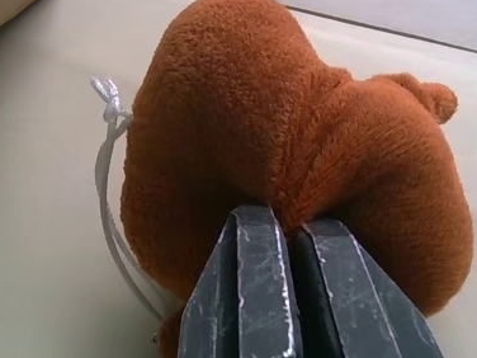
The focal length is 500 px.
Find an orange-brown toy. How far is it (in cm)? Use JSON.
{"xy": [242, 119], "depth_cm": 9.2}
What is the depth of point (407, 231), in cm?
9.4
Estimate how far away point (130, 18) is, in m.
0.192
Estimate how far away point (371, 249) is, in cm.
9.6
